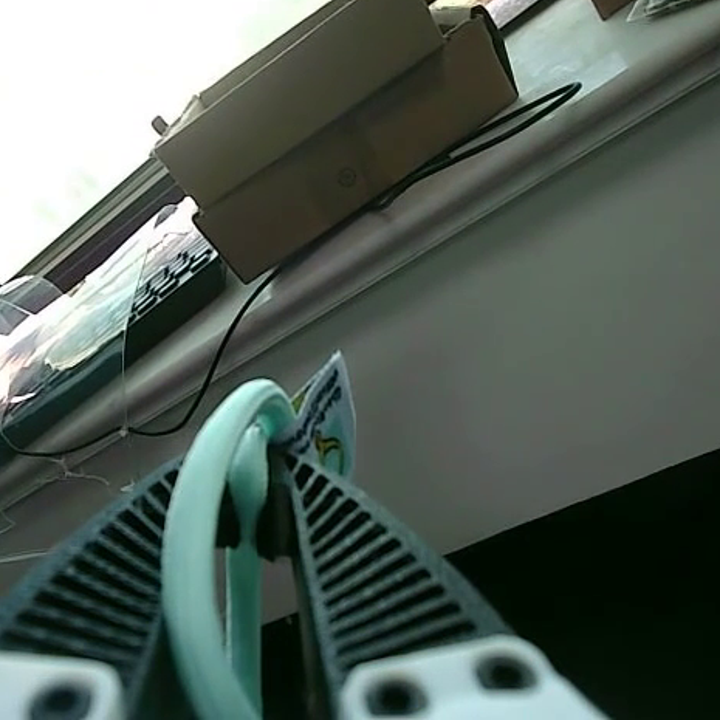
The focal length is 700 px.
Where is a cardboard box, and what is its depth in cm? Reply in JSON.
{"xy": [434, 104], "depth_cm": 36.3}
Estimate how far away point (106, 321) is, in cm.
49.4
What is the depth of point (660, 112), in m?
0.332
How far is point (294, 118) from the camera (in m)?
0.356
